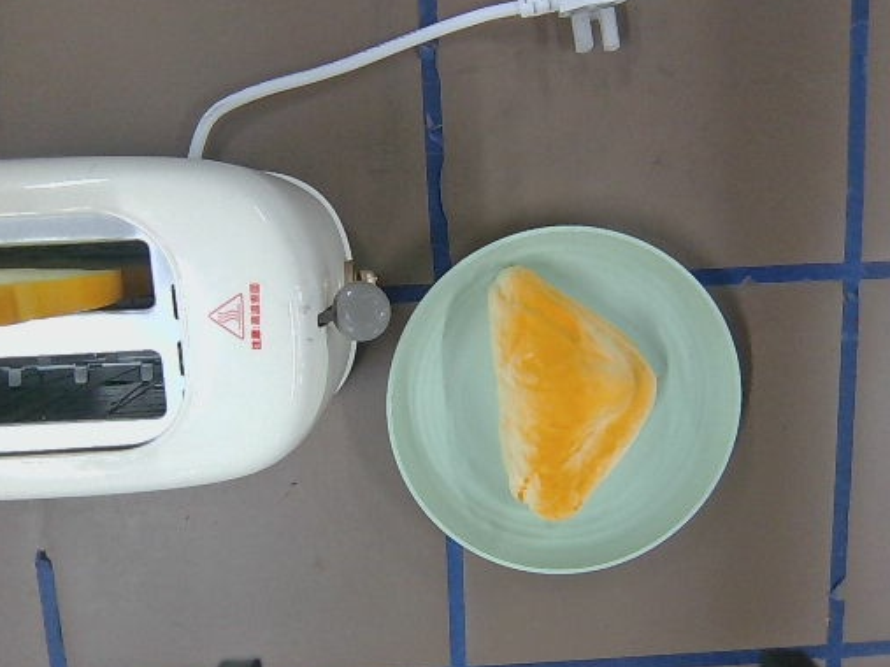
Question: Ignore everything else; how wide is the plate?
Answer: about 20.1 cm

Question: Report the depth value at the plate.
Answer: about 47.7 cm

